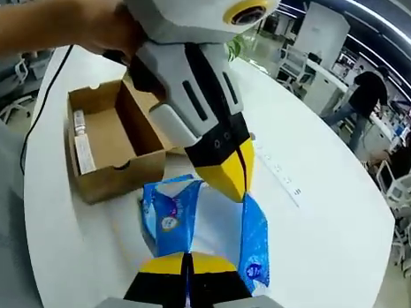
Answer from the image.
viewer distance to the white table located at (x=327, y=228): 14.9 inches
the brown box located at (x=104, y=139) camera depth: 15.6 inches
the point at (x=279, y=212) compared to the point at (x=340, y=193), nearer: the point at (x=279, y=212)
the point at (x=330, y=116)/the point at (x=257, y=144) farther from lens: the point at (x=330, y=116)
